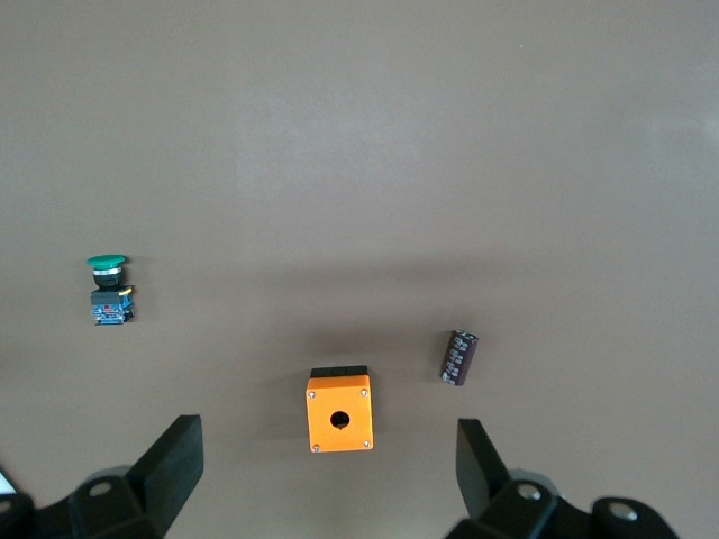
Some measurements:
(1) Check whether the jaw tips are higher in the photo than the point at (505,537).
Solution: Yes.
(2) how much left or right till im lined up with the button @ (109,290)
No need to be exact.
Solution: Left 28 centimetres.
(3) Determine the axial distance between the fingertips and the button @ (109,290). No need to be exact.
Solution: 34 centimetres.
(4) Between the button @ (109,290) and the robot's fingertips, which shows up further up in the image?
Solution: The button @ (109,290).
